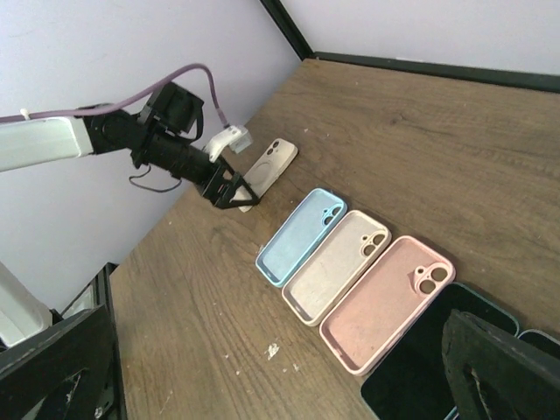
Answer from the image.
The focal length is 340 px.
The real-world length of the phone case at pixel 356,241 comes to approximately 15.4 cm.
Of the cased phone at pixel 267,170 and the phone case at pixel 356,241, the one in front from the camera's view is the phone case.
